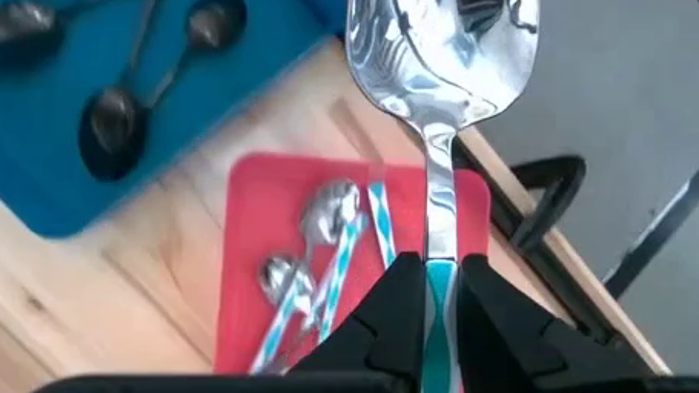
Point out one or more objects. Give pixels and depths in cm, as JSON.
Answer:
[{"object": "teal-handled spoon", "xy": [441, 5], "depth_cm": 11.3}]

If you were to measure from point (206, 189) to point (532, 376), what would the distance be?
14.03 inches

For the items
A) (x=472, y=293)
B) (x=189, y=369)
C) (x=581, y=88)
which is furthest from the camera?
(x=581, y=88)

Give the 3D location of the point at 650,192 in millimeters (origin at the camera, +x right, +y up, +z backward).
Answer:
(902, 11, -1419)

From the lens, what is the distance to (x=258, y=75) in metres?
0.40

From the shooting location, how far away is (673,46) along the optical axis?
146.2cm

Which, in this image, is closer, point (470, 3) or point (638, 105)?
point (470, 3)

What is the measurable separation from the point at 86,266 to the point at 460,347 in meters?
0.35

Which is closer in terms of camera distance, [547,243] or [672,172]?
[547,243]

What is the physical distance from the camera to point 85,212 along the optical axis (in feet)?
1.22

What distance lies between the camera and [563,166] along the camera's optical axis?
41.9 centimetres

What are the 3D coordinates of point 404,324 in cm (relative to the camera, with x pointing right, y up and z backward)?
(0.8, -1.9, -7.3)

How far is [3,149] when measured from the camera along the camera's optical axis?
1.182ft

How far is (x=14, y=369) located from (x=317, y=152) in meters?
0.26

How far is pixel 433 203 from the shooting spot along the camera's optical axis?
104 millimetres

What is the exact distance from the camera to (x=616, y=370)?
58 mm

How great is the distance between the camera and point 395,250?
40.9cm

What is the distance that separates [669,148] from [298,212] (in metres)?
1.46
